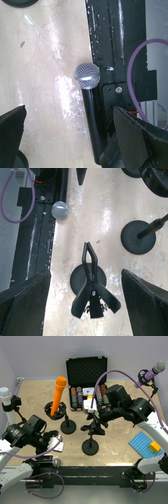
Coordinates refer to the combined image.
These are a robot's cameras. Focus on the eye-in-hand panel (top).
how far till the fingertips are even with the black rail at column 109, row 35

19.4 cm

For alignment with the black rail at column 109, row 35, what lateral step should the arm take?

7.2 cm to the right

